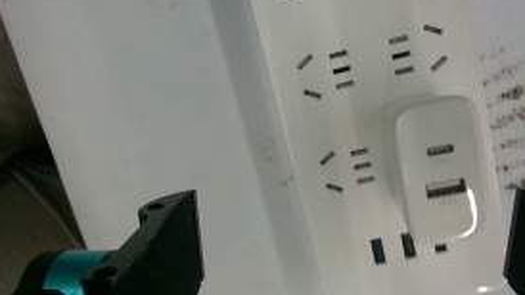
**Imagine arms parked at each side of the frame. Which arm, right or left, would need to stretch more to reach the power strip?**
left

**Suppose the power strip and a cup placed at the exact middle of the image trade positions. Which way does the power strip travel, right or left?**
left

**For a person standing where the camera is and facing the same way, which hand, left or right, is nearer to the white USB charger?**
right

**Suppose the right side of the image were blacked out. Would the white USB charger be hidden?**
yes

